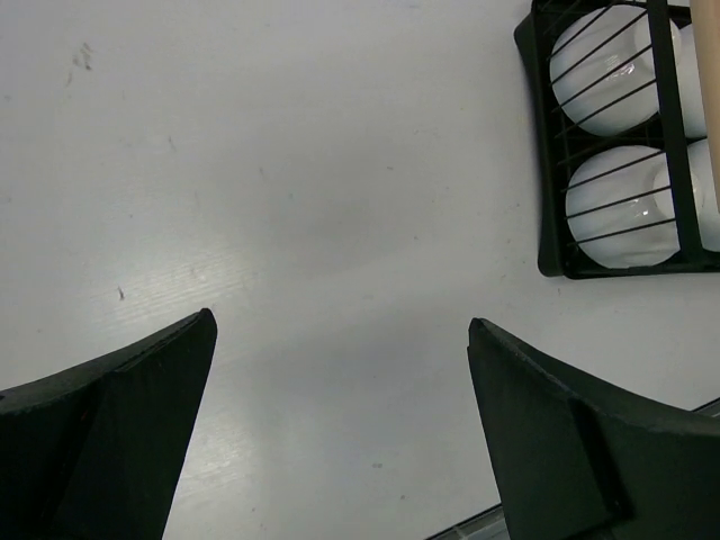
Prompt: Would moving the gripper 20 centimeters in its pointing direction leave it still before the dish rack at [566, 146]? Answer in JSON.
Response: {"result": true}

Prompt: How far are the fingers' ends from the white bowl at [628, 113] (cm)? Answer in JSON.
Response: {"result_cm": 39.5}

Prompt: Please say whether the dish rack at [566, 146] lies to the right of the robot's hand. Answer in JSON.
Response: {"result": true}

